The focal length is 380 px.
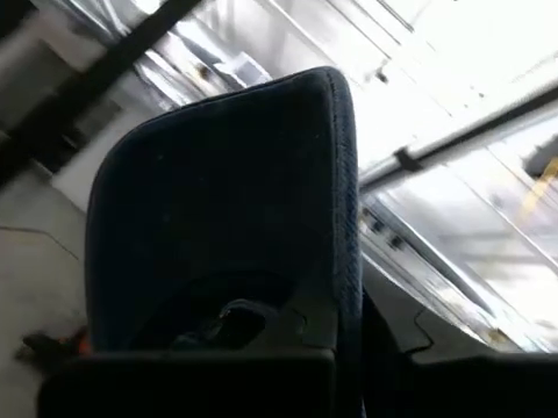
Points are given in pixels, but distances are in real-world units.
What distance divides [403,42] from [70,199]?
4808 mm

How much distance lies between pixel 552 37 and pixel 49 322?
355.2 centimetres

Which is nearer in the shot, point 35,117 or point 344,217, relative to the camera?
point 344,217

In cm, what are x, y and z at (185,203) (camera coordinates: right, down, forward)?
(-3.7, -0.2, 15.2)

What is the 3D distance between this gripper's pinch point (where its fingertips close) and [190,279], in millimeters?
69

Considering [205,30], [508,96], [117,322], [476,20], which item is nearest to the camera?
[117,322]

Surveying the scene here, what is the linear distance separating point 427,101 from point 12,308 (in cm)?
345.0

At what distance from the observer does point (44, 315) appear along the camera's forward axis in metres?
2.966

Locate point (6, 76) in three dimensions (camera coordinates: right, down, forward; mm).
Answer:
(-3247, -1589, 4657)

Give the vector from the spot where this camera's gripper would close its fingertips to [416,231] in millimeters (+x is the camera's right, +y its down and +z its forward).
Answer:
(1745, 272, 4554)

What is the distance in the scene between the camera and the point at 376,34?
8.940ft

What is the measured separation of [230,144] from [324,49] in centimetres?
339.3

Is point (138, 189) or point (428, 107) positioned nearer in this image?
point (138, 189)

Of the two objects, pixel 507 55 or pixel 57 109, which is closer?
pixel 57 109

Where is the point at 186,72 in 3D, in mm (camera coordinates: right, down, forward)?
(-1190, -1773, 4944)

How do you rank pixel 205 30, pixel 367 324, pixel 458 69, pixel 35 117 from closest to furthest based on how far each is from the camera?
pixel 367 324, pixel 35 117, pixel 458 69, pixel 205 30

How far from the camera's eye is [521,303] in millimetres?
4391

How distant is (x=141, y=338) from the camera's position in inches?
6.02

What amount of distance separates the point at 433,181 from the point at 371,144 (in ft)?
2.420

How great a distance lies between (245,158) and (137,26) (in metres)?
0.544

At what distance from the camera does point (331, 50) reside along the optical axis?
317.8 cm

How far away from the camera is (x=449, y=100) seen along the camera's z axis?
2737 mm

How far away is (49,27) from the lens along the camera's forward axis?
4.691m

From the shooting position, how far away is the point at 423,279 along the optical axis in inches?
199.86

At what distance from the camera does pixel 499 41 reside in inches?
82.85

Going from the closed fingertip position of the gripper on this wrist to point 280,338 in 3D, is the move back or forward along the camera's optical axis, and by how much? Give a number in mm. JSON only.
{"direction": "back", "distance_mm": 46}

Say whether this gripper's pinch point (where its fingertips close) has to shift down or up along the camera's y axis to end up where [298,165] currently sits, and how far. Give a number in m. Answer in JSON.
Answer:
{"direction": "up", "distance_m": 0.034}
